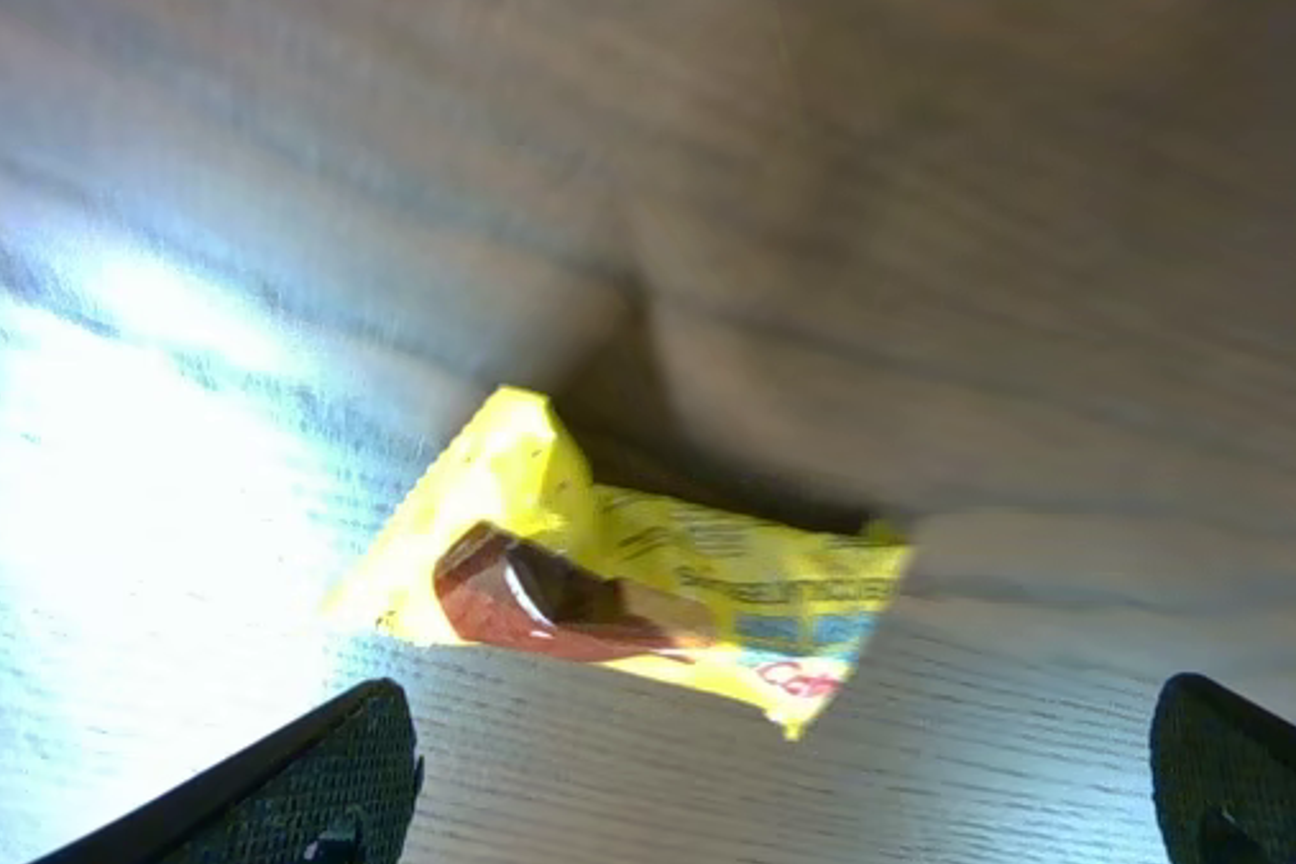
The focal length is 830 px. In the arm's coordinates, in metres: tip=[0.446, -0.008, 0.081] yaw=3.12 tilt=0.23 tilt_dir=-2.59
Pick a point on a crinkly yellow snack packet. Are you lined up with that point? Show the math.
Crinkly yellow snack packet: pixel (722, 604)
Where the gripper would land: (690, 480)
Gap right in the picture ~ 0.003 m
Gap up in the picture ~ -0.017 m
Picture right, in the arm's axes = (cos(yaw), sin(yaw)) = (cos(3.12), sin(3.12)) = (-1.000, 0.022)
Picture up, in the arm's axes = (-sin(yaw), cos(yaw)) = (-0.022, -1.000)
Move = gap right * picture right + gap up * picture up = 0.003 * (-1.000, 0.022) + (-0.017) * (-0.022, -1.000) = (-0.003, 0.017) m
Goal = tip + move = (0.446, -0.008) + (-0.003, 0.017) = (0.443, 0.009) m
Distance to move = sqrt((-0.003)**2 + 0.017**2) = 0.017 m
Lined up (within 0.02 m)? 0.017 < 0.02, so yes
